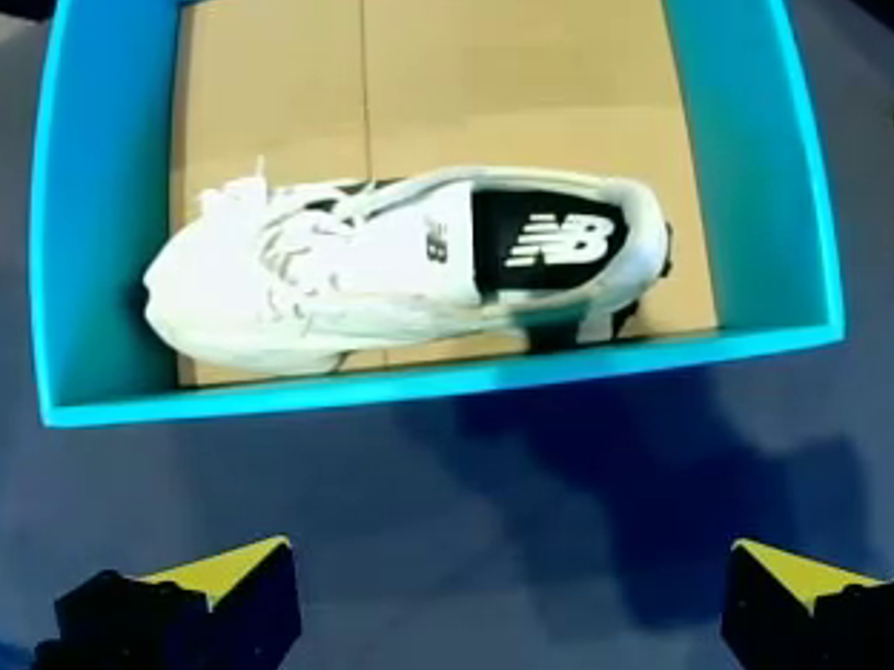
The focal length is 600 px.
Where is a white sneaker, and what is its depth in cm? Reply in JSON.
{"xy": [290, 279], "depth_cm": 27.5}
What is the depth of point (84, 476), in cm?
35.5
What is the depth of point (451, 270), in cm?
25.2
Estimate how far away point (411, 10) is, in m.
0.367
